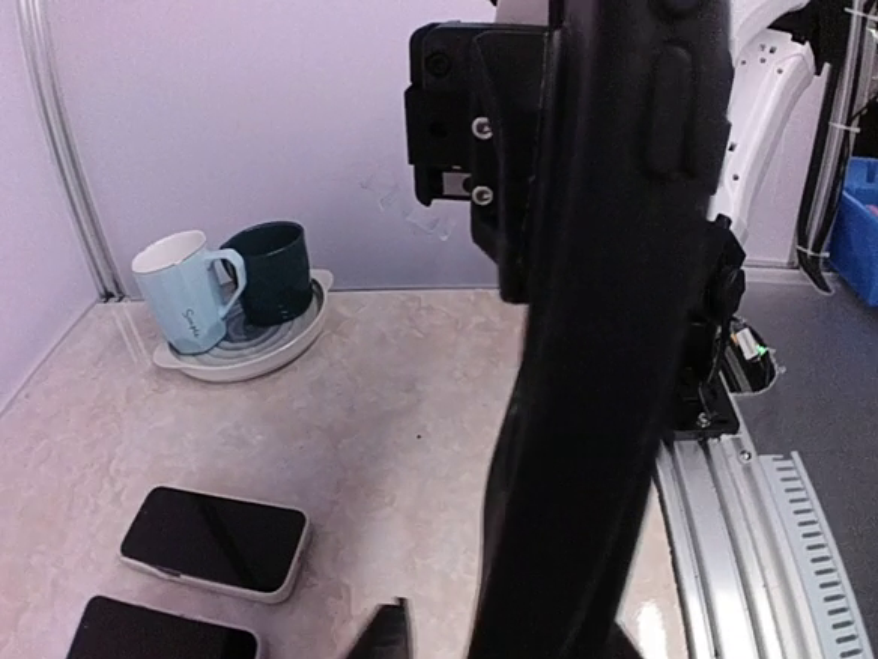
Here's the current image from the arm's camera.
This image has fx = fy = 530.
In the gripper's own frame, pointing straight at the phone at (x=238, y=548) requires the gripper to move down.
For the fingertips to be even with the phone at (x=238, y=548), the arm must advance 176 millimetres.
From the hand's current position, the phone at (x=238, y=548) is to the left.
